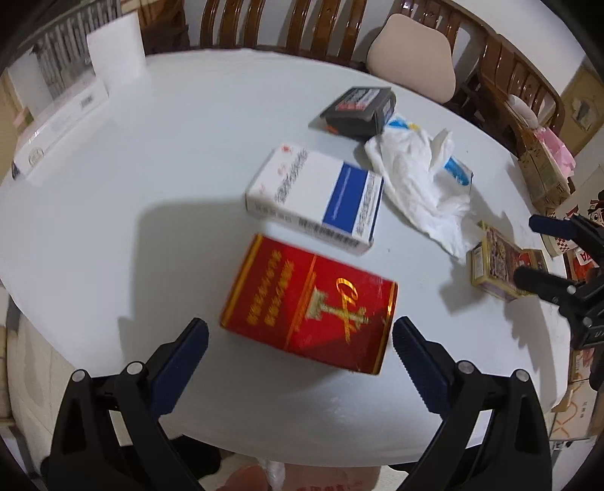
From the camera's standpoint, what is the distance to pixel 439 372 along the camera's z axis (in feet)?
0.20

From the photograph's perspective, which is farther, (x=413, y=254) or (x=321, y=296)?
(x=413, y=254)

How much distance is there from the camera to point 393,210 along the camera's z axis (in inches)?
6.86

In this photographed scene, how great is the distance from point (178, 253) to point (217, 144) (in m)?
0.10

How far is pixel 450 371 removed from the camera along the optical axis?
0.06 metres

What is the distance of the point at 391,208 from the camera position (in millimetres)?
174

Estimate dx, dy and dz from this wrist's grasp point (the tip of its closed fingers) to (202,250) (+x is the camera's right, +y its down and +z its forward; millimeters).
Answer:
(-63, -37, 11)

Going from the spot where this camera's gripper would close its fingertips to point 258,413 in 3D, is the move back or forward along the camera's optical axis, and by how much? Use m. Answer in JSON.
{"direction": "back", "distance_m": 0.020}

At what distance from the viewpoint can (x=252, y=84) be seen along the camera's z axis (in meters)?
0.23

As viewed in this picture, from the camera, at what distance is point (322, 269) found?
0.392 feet

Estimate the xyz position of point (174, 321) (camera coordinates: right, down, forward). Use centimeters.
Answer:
(-7.7, 4.2, 12.3)

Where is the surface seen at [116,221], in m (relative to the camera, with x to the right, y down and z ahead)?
(-0.145, -0.025, 0.139)

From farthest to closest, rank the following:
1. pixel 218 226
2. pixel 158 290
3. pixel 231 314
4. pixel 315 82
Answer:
pixel 315 82 → pixel 218 226 → pixel 158 290 → pixel 231 314

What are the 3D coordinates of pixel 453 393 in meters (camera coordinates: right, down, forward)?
(0.050, 0.046, 0.053)

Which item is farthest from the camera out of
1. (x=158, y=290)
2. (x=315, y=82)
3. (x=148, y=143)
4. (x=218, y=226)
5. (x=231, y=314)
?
(x=315, y=82)

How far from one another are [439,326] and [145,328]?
0.20m

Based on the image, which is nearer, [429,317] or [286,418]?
[286,418]

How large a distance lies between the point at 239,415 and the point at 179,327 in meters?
0.06

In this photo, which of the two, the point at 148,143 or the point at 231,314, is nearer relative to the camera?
the point at 231,314

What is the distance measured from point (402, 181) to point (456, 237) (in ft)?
0.22

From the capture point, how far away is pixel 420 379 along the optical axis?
0.242 feet

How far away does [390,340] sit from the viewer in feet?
0.44

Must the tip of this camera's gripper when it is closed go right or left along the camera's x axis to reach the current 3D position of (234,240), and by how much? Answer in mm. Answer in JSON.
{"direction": "left", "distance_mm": 43}

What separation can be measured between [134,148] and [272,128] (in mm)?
139

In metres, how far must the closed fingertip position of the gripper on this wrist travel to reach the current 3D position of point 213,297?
0.05

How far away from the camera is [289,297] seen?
4.43 inches

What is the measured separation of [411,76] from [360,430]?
3.574ft
